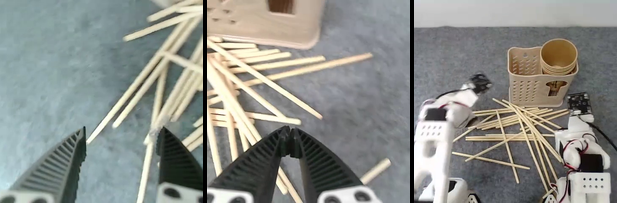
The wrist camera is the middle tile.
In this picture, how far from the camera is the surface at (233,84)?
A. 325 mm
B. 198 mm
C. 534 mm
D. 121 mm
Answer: B. 198 mm
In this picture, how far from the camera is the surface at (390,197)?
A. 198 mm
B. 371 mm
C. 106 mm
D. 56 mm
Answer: A. 198 mm
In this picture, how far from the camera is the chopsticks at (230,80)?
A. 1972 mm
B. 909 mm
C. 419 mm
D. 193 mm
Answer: D. 193 mm
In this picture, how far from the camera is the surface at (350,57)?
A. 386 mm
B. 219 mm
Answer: B. 219 mm
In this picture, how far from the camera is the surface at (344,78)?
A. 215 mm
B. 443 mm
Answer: A. 215 mm
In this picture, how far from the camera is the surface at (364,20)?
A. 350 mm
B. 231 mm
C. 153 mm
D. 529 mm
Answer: B. 231 mm
